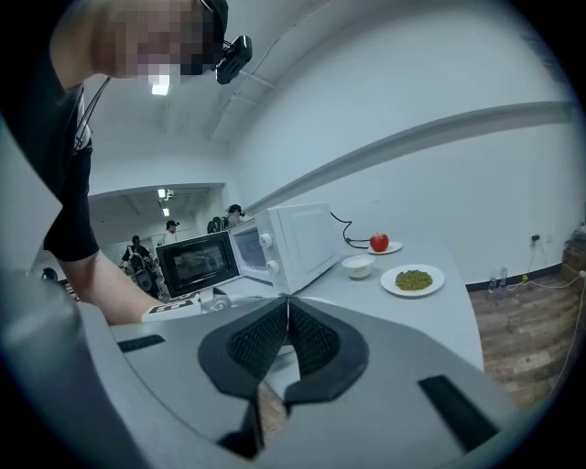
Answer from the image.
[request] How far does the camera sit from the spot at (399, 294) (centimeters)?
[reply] 23.7 centimeters
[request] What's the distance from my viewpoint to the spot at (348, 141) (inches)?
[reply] 44.1 inches
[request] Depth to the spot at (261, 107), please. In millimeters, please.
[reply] 1763 millimeters
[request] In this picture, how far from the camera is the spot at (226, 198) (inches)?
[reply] 107.8 inches
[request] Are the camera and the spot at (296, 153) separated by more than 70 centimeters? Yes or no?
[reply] yes
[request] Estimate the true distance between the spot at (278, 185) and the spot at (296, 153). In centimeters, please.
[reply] 50.6 centimeters
